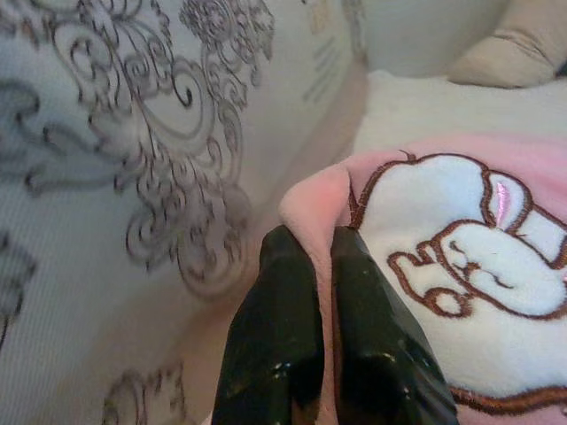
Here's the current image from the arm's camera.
From the viewpoint of this photo, the surface at 433,368 is six centimetres away.
The segment joining the surface at 306,207 and the surface at 217,25 has a length of twenty-four centimetres.
From where the picture was taken, the surface at 485,341 is about eight centimetres away.
